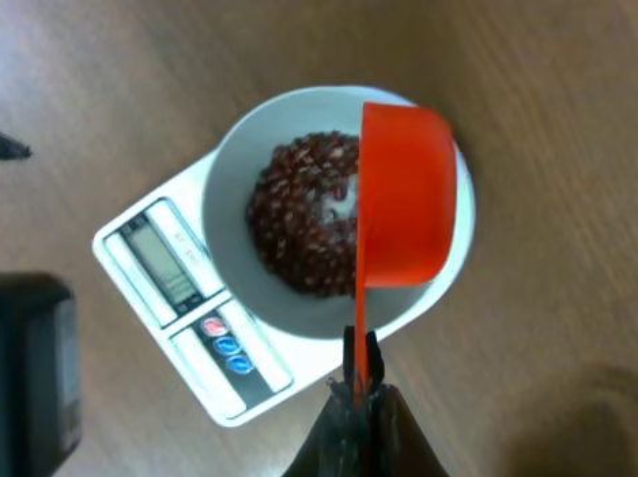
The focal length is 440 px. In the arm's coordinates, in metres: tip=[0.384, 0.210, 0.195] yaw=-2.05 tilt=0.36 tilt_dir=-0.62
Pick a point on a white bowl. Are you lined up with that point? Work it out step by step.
White bowl: at (227, 216)
Spot straight below the gripper: (359, 285)
Gap right in the picture ≈ -0.069 m
Gap up in the picture ≈ 0.039 m
Picture right, in the arm's axes = (cos(yaw), sin(yaw)) = (cos(-2.05), sin(-2.05)) = (-0.461, -0.887)
Picture up, in the arm's axes = (-sin(yaw), cos(yaw)) = (0.887, -0.461)
Move = gap right · picture right + gap up · picture up = -0.069 · (-0.461, -0.887) + 0.039 · (0.887, -0.461) = (0.066, 0.043) m
Goal = tip + move = (0.384, 0.210) + (0.066, 0.043) = (0.450, 0.253) m
Distance to move = √(0.066² + 0.043²) = 0.079 m
Lined up (within 0.02 m)? 0.079 ≥ 0.02, so no
